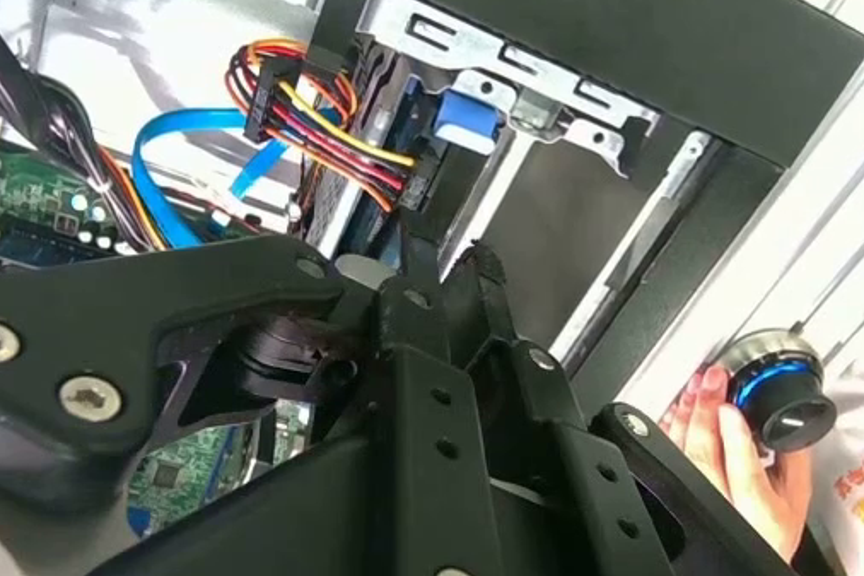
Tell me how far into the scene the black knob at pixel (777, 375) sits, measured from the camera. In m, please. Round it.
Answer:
0.42
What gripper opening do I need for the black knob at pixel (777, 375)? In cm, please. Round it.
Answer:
6
